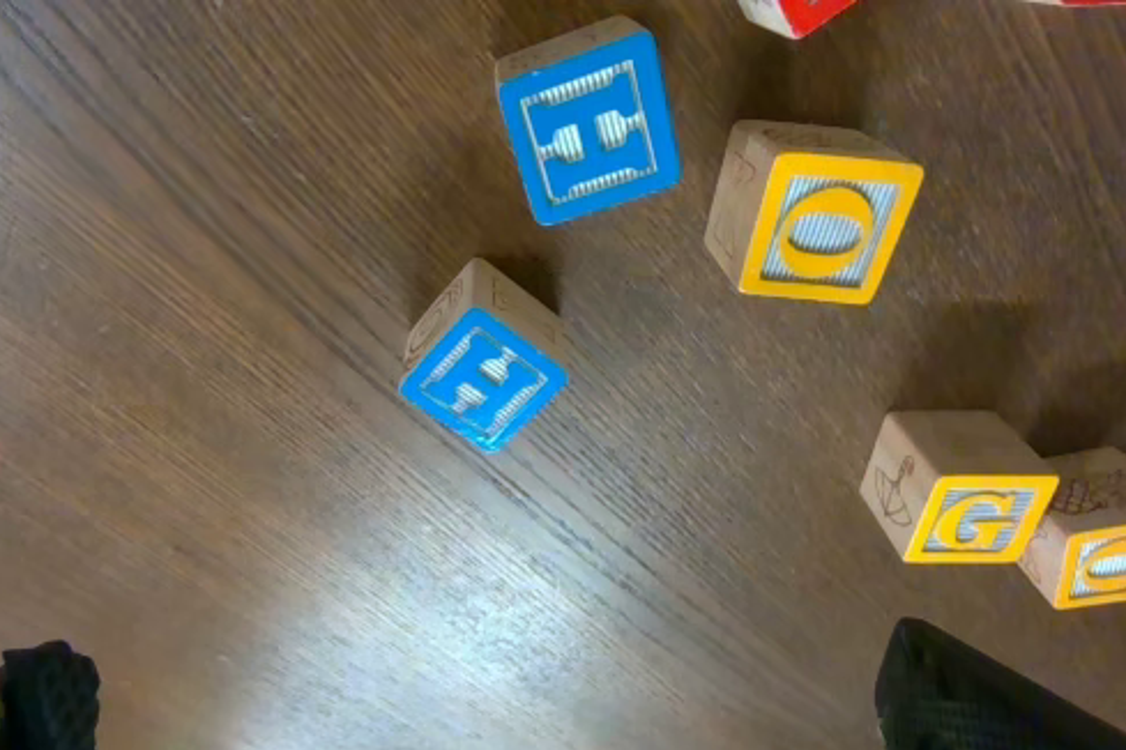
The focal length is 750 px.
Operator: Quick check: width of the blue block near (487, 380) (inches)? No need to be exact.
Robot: ~1 in
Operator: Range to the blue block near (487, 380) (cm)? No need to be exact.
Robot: ~18 cm
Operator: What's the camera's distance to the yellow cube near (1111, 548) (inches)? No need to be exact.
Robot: ~8 in
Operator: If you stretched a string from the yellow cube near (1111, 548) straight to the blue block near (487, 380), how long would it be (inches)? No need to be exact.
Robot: ~7 in
